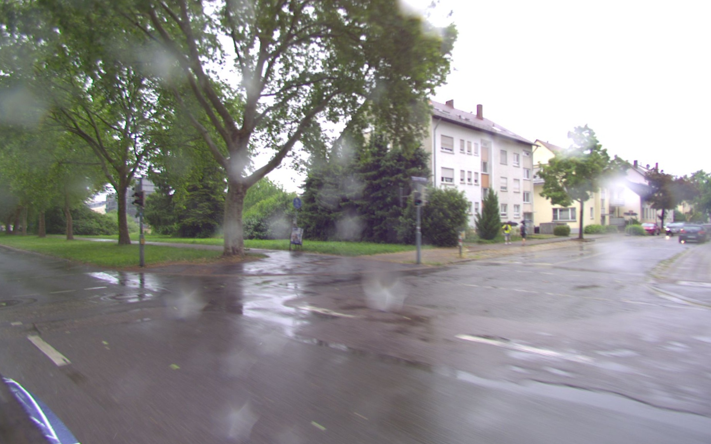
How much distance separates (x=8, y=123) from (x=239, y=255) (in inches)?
690

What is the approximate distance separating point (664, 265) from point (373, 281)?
11936 mm

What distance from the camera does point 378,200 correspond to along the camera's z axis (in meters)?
30.4

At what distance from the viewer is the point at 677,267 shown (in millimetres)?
13709

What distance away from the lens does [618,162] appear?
33.7m

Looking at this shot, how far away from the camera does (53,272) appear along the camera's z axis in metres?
14.2

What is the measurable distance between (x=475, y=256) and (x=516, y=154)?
28.5 metres

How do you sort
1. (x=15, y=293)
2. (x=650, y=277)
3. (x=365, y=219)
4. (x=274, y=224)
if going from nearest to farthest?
(x=15, y=293)
(x=650, y=277)
(x=365, y=219)
(x=274, y=224)

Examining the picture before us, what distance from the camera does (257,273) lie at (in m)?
13.2

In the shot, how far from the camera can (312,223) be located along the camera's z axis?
33.9m

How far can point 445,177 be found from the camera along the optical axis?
111 ft

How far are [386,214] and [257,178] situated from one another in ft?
43.8

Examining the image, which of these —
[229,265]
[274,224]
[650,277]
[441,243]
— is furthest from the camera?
[274,224]

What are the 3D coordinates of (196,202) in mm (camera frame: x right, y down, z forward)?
(-19351, -2361, 46738)

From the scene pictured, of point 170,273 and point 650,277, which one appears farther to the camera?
point 170,273

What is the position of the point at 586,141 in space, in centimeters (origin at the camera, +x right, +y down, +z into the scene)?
(1965, -664, 3342)

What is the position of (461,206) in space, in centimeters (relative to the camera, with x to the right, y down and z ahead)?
(668, -93, 2461)

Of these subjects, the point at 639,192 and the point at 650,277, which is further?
the point at 639,192

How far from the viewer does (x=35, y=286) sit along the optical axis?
10.4m

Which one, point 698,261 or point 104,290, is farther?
point 698,261

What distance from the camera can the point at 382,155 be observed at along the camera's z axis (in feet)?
99.3

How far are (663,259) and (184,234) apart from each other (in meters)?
50.4

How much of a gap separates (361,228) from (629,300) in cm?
2331
